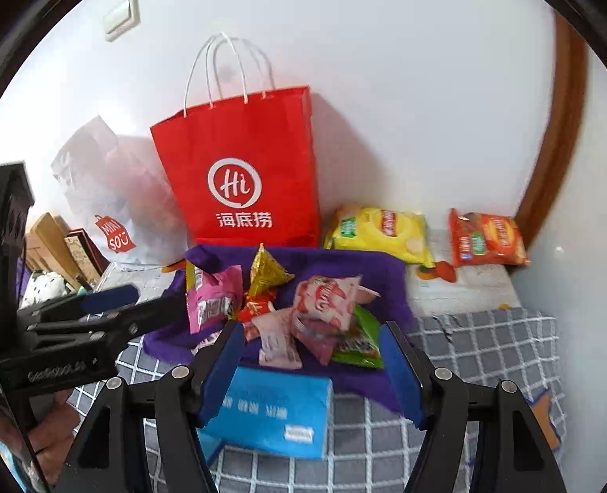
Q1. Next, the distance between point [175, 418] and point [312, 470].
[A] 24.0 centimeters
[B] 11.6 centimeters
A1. A

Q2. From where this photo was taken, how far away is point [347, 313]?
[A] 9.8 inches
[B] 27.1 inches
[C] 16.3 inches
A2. A

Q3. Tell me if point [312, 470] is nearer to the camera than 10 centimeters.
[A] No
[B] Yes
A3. A

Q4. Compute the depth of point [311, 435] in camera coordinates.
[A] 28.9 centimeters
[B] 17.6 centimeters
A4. B

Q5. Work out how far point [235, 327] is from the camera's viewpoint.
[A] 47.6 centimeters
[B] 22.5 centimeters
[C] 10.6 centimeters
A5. C

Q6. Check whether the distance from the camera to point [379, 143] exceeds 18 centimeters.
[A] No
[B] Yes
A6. B

